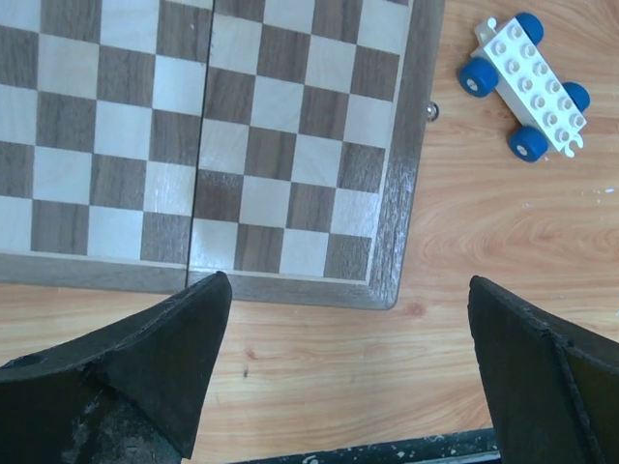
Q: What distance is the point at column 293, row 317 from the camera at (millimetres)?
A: ~315 millimeters
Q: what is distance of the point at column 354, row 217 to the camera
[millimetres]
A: ~284 millimeters
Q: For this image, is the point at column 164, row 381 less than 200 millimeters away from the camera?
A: Yep
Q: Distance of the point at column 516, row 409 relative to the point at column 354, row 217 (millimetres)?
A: ~192 millimeters
